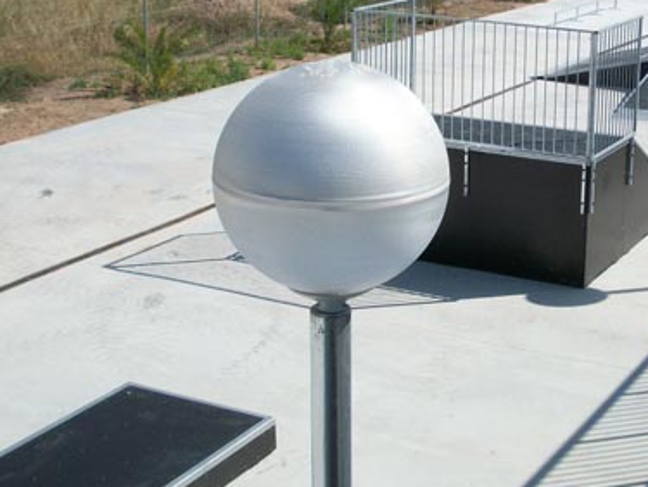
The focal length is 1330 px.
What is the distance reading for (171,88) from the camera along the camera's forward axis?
1949 centimetres

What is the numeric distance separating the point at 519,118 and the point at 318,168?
555 inches

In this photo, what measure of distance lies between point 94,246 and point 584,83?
33.0 ft

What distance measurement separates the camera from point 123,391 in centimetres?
865

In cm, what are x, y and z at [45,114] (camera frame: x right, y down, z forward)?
(-374, -173, 1812)

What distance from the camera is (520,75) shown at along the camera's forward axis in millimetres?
20413

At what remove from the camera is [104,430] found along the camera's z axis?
8.10 metres

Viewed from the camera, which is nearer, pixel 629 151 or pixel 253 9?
pixel 629 151

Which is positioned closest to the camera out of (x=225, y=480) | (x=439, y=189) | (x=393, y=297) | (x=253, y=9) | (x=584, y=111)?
(x=439, y=189)

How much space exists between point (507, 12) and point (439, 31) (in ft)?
10.2

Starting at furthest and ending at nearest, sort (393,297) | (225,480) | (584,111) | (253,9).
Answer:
(253,9) > (584,111) > (393,297) > (225,480)

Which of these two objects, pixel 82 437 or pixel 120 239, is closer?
pixel 82 437

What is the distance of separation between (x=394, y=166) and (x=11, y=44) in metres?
19.0

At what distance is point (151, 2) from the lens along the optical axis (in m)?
25.7

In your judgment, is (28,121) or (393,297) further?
(28,121)

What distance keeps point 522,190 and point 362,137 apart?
28.0 feet

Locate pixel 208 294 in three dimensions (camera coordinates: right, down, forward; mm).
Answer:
(-965, 426, 11130)

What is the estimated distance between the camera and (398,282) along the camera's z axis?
11494 millimetres

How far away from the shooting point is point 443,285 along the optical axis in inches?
450

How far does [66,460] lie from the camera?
7703 millimetres

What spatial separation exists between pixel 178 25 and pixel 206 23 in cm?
57

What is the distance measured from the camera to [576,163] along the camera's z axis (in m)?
11.2

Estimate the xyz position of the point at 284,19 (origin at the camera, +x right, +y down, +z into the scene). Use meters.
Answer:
(-0.77, -4.36, 26.02)
